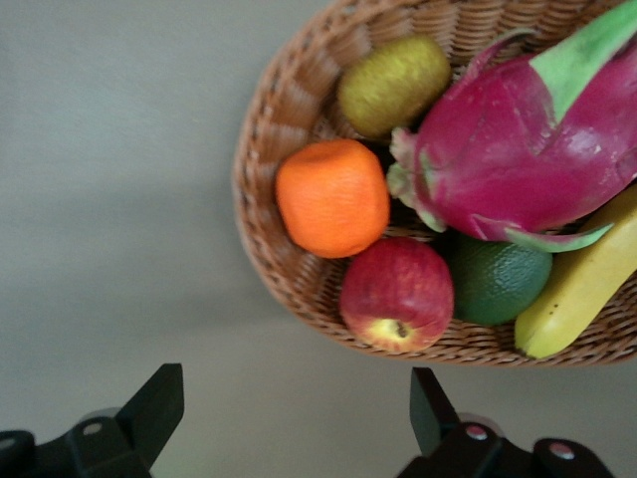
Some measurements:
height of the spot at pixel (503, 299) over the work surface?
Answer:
Its height is 7.3 cm.
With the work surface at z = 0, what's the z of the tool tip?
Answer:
The tips are 16.7 cm up.
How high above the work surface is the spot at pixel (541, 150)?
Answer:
It's 11.1 cm up.
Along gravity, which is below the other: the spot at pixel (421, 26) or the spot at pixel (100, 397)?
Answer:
It's the spot at pixel (100, 397).
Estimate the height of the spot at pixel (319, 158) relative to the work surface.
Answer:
Its height is 7.0 cm.
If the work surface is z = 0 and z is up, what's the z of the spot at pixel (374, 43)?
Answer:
It's 4.7 cm up.
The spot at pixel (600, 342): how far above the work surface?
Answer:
It's 5.4 cm up.
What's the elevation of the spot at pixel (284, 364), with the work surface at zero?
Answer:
Its height is 0.0 cm.
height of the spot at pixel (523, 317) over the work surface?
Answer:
It's 6.2 cm up.
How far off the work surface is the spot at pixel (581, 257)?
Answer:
It's 5.8 cm up.
